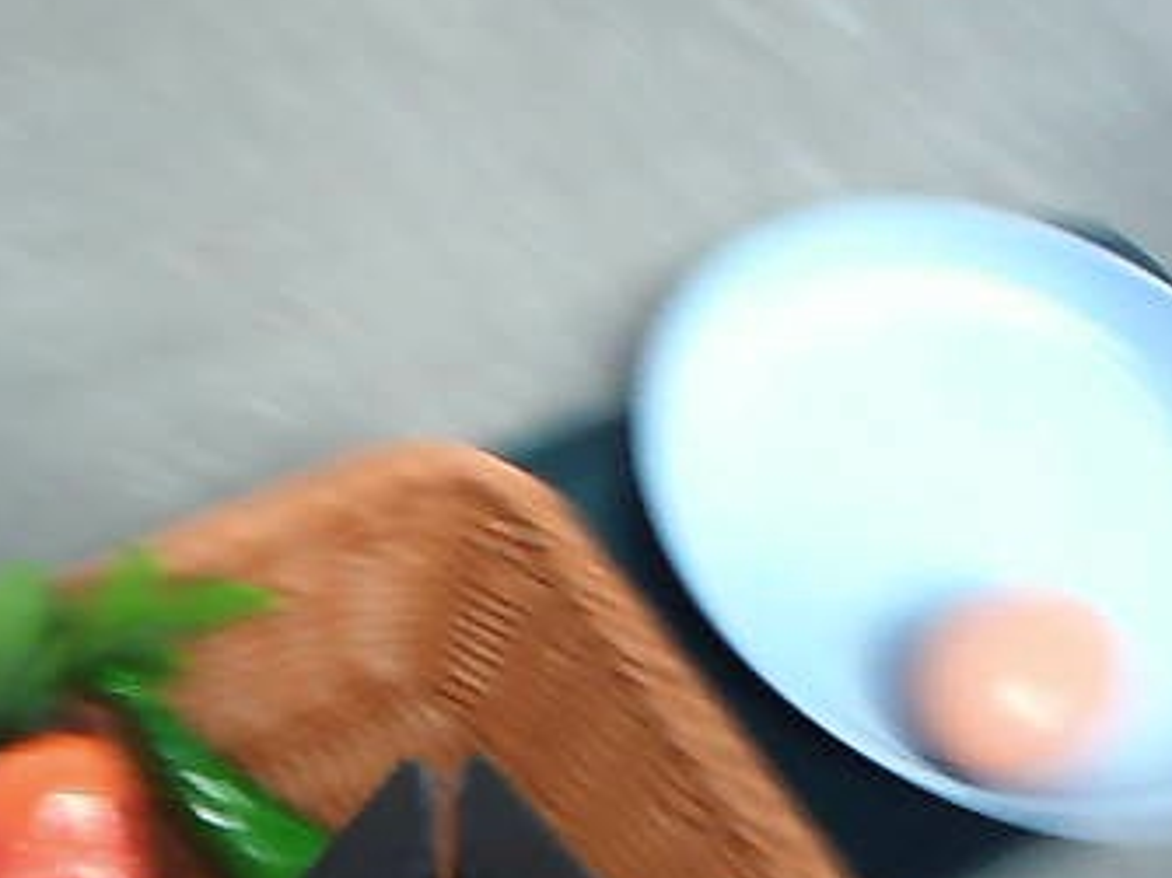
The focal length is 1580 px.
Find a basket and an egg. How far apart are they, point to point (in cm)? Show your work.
Basket: at (456, 620), depth ≈ 40.7 cm
Egg: at (1016, 673), depth ≈ 41.2 cm
Difference across the image ≈ 14.5 cm
Depth difference = 41.2 - 40.7 = 0.5 cm
Straight-line distance = √(difference across the image² + depth difference²) = √(14.5² + 0.5²) = 14.5 cm
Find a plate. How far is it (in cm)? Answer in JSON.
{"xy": [914, 404], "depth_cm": 50.5}
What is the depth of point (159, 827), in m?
0.34
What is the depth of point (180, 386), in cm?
48.6
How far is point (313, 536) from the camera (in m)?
0.38
